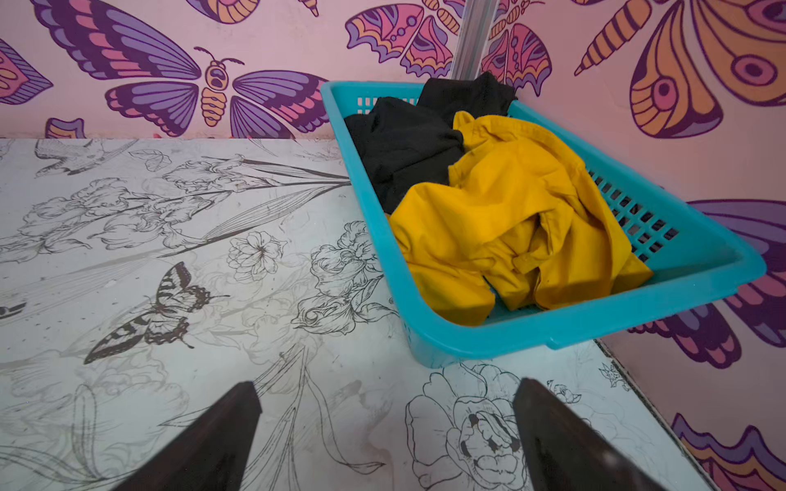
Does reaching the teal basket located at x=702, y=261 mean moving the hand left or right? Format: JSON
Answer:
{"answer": "right"}
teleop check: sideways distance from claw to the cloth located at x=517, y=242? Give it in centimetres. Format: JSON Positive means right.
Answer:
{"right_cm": 11.6}
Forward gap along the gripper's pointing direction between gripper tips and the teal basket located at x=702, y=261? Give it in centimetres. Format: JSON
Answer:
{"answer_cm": 11.7}
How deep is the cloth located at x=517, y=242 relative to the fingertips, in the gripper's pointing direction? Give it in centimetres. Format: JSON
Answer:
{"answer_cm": 16.1}
